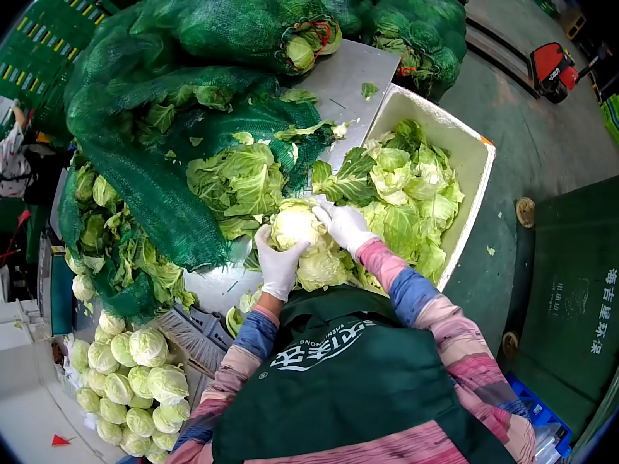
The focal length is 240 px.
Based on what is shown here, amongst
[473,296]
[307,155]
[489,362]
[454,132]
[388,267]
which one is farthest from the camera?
[473,296]

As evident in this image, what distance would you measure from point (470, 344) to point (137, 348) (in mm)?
756

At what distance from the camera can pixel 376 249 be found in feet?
1.335

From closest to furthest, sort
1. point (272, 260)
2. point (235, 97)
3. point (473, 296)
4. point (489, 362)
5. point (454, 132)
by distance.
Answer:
point (489, 362) < point (272, 260) < point (235, 97) < point (454, 132) < point (473, 296)

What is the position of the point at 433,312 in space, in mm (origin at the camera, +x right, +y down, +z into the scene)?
(188, 121, 309)

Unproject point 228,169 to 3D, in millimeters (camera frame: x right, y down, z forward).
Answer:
(-192, -151, 530)

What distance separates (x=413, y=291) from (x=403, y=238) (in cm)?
27.2

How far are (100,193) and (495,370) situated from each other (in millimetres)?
1034

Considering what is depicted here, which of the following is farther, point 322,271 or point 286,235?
point 322,271

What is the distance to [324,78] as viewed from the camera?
23.16 inches

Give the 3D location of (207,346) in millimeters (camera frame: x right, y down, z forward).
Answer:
(-271, 307, 540)

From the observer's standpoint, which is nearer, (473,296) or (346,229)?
(346,229)

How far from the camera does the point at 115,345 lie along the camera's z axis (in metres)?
0.494

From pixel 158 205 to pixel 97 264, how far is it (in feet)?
1.782

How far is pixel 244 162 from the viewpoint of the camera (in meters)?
0.516

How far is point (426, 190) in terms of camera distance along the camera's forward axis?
598 millimetres

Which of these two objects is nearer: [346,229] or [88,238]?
[346,229]

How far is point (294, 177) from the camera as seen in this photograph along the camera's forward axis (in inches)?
21.95

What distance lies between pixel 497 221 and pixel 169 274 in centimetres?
177.7

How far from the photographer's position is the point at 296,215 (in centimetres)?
47.5

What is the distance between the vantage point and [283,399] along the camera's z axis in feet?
0.605

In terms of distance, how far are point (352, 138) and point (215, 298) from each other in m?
0.551

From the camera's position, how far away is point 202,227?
0.507 metres
